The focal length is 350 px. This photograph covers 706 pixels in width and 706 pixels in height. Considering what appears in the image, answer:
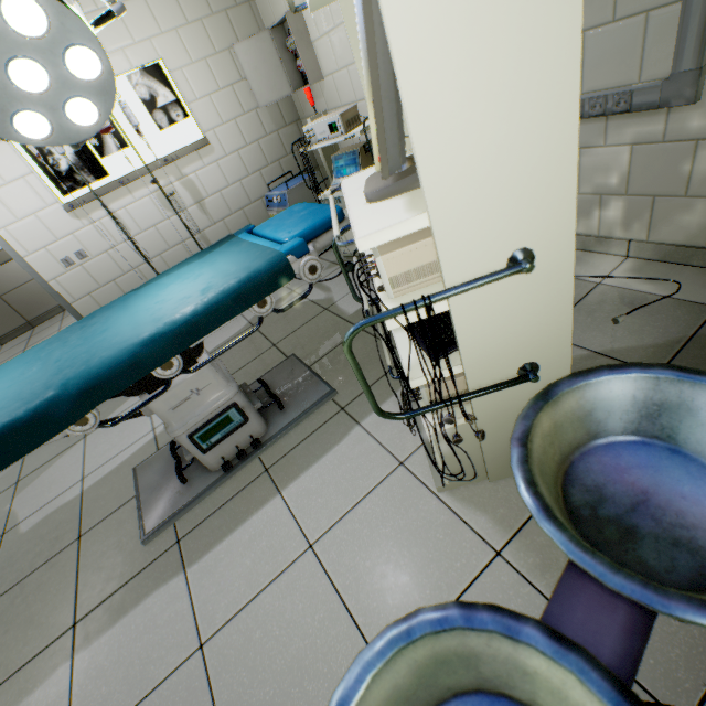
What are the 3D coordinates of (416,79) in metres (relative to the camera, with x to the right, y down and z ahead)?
(0.10, -0.43, 0.55)

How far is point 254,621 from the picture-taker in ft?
4.23

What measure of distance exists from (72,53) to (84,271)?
2.44 metres

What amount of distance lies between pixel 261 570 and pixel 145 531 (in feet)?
2.40

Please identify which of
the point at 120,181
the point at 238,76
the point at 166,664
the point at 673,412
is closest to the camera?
the point at 673,412

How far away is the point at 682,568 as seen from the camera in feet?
1.65

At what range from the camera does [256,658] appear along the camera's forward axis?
120 centimetres

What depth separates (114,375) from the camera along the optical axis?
49.5 inches

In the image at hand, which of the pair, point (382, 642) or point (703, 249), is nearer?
point (382, 642)

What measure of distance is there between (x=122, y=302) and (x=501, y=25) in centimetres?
184

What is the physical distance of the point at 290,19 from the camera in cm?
288

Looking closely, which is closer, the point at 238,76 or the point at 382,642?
the point at 382,642

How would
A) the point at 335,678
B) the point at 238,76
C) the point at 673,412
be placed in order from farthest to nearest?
the point at 238,76 → the point at 335,678 → the point at 673,412

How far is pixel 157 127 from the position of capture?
317 centimetres

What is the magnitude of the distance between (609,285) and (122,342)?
2359 mm

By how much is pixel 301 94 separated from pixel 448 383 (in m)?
3.82

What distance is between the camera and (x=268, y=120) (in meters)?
3.72

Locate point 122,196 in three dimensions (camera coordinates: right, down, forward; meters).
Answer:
(-2.15, -1.46, 3.30)

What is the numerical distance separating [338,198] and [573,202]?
89.8 inches

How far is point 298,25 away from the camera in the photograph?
2932 millimetres

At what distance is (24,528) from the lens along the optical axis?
2.12 m

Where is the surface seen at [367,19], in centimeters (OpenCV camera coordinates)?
(2, -52, 55)

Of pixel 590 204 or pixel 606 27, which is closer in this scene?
pixel 606 27
